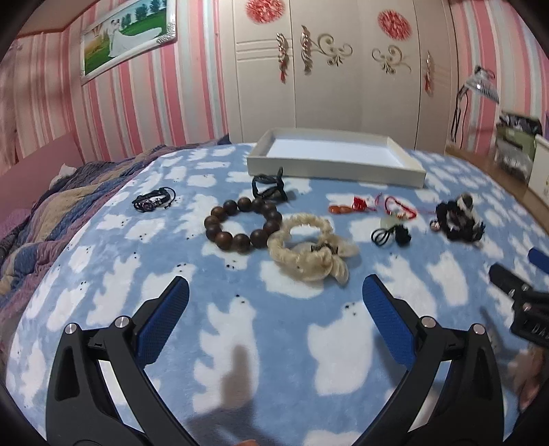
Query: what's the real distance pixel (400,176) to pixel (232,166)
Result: Close to 325 millimeters.
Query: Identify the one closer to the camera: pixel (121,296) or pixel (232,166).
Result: Pixel (121,296), I think.
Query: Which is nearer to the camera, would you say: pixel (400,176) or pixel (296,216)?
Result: Pixel (296,216) is closest.
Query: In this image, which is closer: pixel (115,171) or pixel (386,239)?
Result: The nearer one is pixel (386,239).
